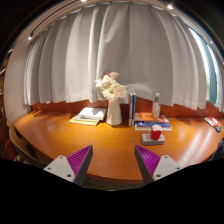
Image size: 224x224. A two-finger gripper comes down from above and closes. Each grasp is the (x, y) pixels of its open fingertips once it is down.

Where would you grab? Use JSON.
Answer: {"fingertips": [[150, 129], [164, 133]]}

